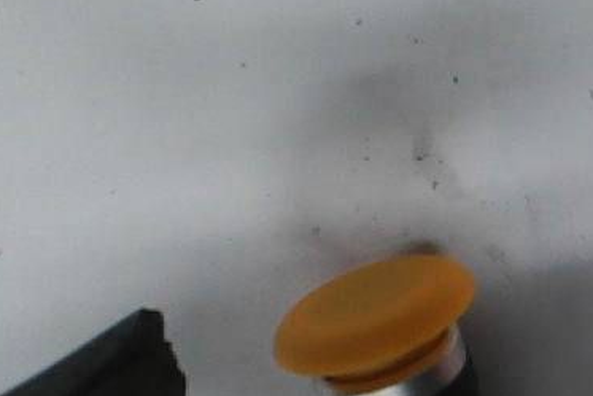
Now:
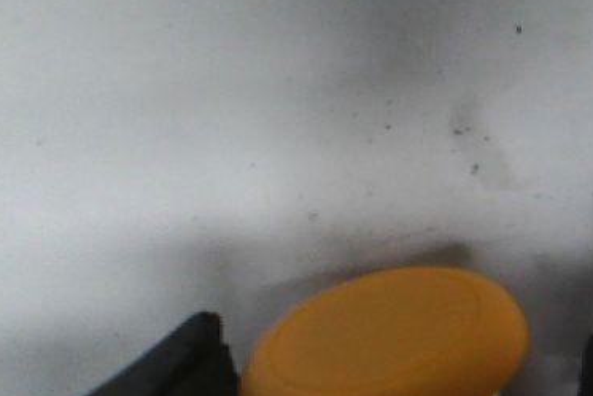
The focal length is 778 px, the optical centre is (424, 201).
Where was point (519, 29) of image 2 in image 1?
[456, 80]
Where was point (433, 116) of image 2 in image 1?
[399, 148]
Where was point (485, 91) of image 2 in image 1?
[436, 127]
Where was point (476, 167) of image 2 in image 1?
[435, 184]
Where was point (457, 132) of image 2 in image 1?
[418, 159]
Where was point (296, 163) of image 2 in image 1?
[300, 191]
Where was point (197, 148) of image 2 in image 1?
[227, 186]
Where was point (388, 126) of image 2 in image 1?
[367, 158]
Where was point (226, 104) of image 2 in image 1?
[246, 151]
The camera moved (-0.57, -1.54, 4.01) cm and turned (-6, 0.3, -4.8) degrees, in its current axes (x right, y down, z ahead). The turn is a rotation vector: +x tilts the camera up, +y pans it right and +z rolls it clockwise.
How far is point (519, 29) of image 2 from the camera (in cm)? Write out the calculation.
In image 1: (456, 80)
Lens distortion: small
Corrected for the turn = (456, 80) rotated by (6, -0.3, 4.8) degrees = (466, -2)
Shift in x = 466 - 519 = -53 px
Pixels from centre = 466 - 424 = 42 px
Depth = (focal length * move right - pixels from centre * move ahead) / shift = (778 * (-0.57) - 42 * 4.01) / (-53) = (-443.46 - 168.42) / (-53) = -611.88 / (-53) = 11.5 cm
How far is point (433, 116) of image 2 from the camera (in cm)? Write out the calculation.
In image 1: (399, 148)
Lens distortion: small
Corrected for the turn = (399, 148) rotated by (6, -0.3, 4.8) degrees = (403, 63)
Shift in y = 63 - 116 = -53 px
Pixels from centre = 63 - 201 = -138 px
Depth = (focal length * move down - pixels from centre * move ahead) / shift = (778 * (-1.54) - (-138) * 4.01) / (-53) = (-1198.12 - (-553.38)) / (-53) = -644.74 / (-53) = 12.2 cm
